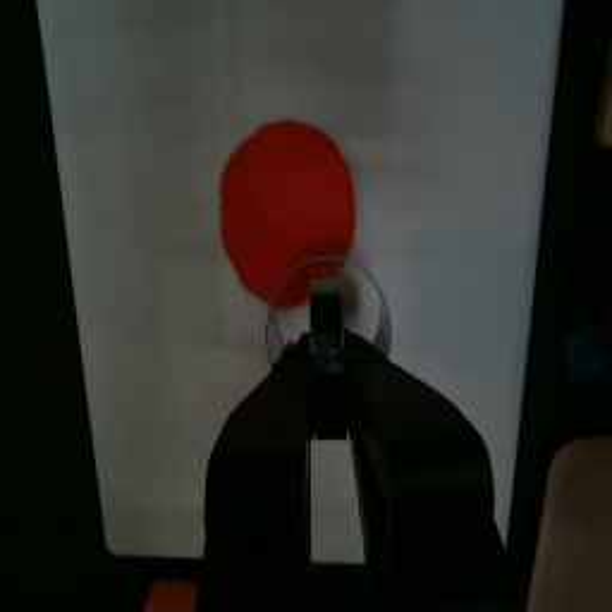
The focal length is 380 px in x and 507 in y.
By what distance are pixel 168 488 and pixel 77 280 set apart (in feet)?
0.40

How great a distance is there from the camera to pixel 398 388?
9.5 centimetres

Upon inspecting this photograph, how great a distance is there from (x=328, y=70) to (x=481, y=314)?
14.4cm

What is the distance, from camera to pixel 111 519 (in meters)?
0.27

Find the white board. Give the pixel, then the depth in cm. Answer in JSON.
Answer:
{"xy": [144, 359], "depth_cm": 24.5}

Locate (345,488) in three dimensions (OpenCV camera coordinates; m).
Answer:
(0.029, 0.094, 0.257)

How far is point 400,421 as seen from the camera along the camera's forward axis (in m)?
0.08

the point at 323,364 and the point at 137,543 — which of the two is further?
the point at 137,543

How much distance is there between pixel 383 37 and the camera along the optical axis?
0.21m

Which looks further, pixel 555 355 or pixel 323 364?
pixel 555 355

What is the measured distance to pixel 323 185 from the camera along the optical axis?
21.8cm

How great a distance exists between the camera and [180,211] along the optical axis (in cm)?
22.8

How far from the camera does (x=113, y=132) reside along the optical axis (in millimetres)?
221

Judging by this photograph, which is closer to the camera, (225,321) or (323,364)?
(323,364)

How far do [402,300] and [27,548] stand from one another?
30.0 centimetres

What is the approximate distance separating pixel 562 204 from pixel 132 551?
13.19 inches

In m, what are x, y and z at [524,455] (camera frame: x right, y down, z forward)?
(0.148, 0.075, 0.248)

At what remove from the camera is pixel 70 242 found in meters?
0.23
